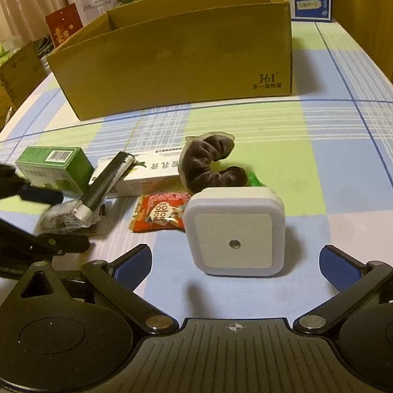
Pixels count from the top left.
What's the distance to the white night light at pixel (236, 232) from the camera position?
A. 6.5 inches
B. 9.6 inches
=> A.
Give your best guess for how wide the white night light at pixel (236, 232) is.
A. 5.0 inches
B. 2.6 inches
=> B.
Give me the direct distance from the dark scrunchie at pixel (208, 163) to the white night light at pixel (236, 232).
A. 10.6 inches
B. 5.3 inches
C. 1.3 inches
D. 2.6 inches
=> D.
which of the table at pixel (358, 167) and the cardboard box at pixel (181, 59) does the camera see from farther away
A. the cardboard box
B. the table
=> A.
